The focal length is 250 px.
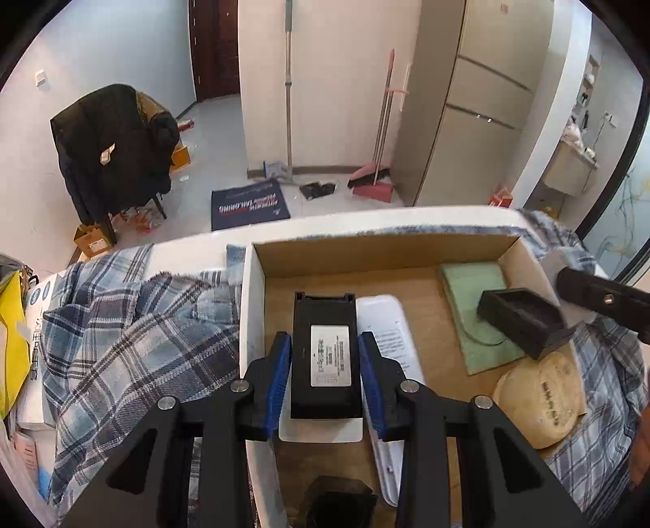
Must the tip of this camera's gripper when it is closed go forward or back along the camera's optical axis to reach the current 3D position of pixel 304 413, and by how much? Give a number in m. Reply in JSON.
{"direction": "back", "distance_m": 0.030}

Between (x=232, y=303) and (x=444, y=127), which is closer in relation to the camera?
(x=232, y=303)

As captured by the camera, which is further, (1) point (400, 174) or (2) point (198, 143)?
(2) point (198, 143)

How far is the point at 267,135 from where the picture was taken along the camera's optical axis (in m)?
1.28

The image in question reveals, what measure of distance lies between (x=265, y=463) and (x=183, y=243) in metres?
0.20

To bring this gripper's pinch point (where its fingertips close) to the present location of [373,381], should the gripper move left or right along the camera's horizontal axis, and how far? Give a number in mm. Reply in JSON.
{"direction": "right", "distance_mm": 18}

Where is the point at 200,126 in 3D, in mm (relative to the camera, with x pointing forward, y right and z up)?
(2170, -1389, 1644)

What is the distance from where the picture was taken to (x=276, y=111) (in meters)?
1.16

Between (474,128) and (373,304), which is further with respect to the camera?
(474,128)

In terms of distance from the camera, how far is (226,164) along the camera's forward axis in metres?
1.63

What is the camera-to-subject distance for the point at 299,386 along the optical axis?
106mm

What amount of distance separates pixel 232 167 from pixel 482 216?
1.73m

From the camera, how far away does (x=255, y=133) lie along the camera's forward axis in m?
1.26

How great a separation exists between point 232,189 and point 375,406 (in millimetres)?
1572

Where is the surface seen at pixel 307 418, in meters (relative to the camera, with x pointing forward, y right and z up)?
(0.100, -0.008, -0.066)

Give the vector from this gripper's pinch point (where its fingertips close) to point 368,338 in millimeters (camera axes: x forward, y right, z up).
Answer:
(-23, 20, 6)

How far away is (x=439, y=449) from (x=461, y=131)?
49.20 inches

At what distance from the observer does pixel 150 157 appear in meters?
0.84

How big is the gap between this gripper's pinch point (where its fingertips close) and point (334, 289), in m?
0.05

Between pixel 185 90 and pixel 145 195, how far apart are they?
2.84 m

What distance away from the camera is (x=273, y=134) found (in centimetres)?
128.1

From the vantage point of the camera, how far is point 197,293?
0.530ft

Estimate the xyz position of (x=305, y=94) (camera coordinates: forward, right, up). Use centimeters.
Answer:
(109.4, -10.4, 97.2)

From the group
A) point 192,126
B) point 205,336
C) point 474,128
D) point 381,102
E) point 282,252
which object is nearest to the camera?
point 205,336

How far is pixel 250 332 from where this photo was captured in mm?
122

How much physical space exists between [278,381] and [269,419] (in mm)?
20

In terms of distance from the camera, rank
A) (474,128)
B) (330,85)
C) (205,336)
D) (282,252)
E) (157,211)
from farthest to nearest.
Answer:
(157,211)
(330,85)
(474,128)
(282,252)
(205,336)
